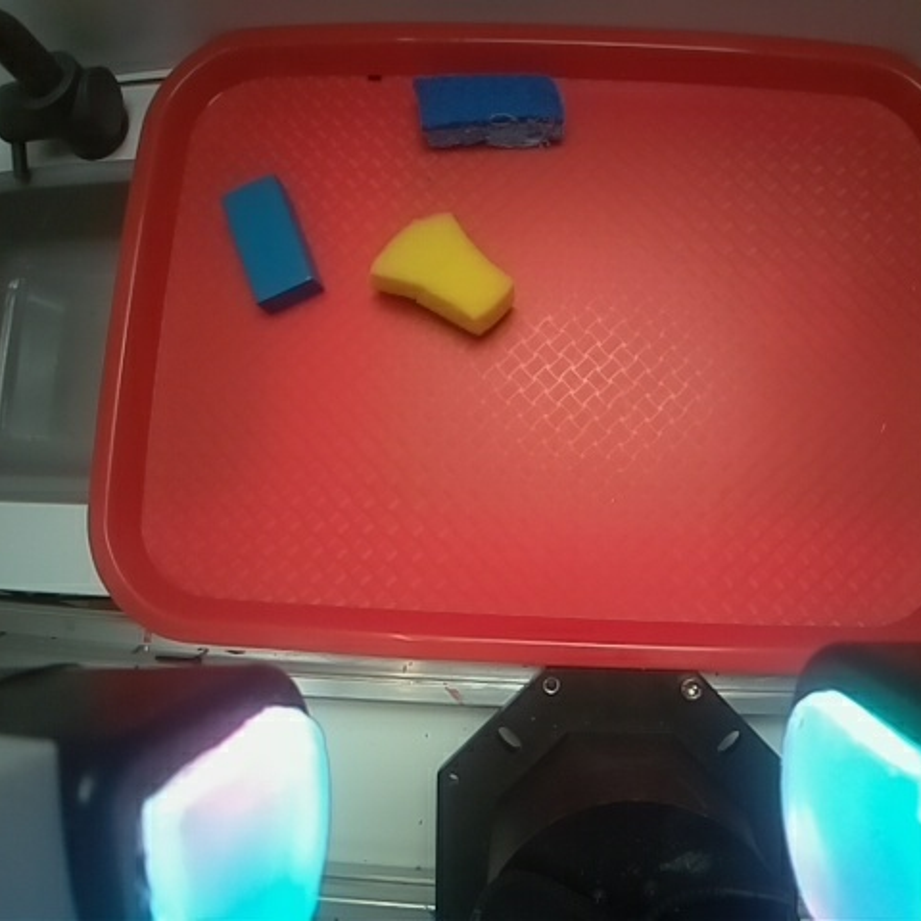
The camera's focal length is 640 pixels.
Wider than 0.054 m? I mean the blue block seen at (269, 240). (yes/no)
no
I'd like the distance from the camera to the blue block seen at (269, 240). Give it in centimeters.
29 cm
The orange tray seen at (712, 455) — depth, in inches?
11 in
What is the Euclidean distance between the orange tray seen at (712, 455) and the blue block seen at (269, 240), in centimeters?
23 cm
